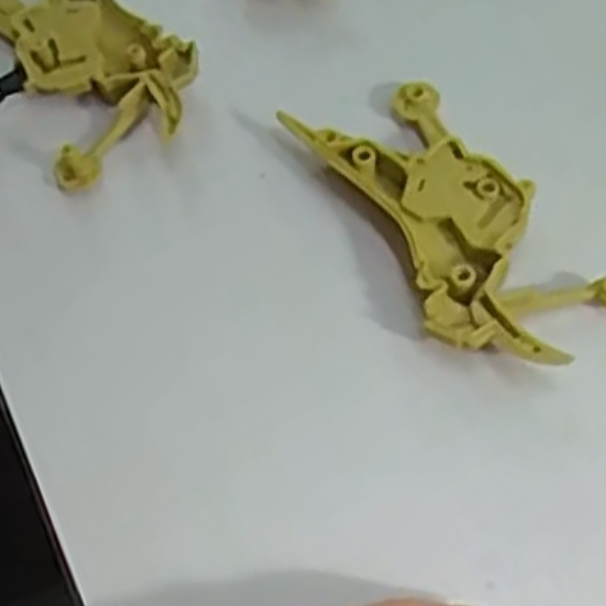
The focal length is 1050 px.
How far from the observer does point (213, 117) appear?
32.0 cm

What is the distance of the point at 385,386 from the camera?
0.894 ft

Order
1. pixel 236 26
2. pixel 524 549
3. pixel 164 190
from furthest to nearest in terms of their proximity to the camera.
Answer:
1. pixel 236 26
2. pixel 164 190
3. pixel 524 549

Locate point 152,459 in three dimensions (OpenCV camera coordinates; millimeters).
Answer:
(-37, 39, 264)

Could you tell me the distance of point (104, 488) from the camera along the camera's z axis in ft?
0.855

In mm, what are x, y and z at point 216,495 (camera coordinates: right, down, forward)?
(-21, 47, 260)

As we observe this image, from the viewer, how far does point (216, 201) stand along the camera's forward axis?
1.002 feet

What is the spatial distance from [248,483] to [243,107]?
122 mm

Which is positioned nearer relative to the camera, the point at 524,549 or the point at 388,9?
the point at 524,549

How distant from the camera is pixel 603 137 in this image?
31.0cm

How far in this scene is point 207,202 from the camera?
12.00 inches

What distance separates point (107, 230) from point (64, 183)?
20 mm

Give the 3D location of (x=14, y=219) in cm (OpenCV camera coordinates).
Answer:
(-8.5, -2.5, 30.9)

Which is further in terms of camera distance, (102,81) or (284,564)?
(102,81)

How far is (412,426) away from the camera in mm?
268

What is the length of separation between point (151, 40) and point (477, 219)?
0.374ft

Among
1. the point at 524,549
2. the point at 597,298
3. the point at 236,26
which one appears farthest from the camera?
the point at 236,26

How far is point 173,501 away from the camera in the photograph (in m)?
0.260

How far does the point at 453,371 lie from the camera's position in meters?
0.276

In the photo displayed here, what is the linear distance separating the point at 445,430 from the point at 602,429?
0.131ft

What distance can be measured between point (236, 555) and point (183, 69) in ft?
0.470

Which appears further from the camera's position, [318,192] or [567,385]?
[318,192]

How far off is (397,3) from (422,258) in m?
0.108
